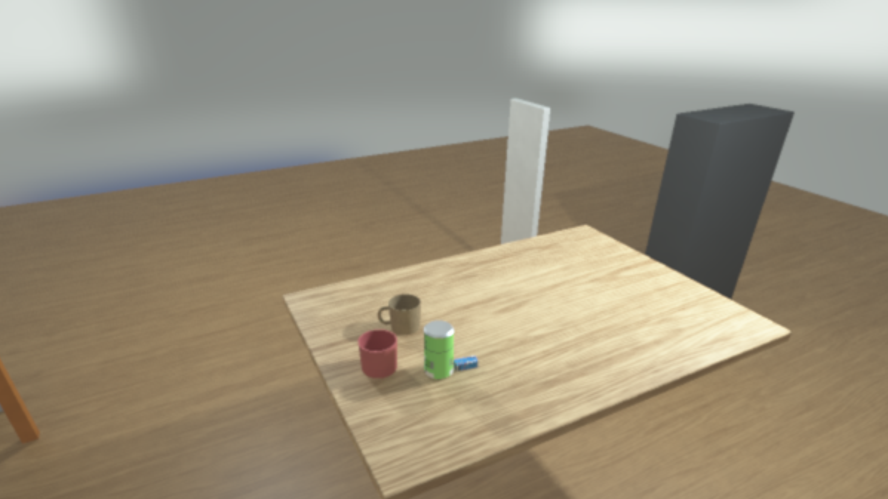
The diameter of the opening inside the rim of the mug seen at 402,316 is 8.0 cm.
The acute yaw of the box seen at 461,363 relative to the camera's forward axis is 72 deg.
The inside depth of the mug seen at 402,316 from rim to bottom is 7.4 cm.
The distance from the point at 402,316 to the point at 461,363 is 20.3 cm.
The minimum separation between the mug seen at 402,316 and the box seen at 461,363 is 16.4 cm.
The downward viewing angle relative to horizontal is 26 deg.
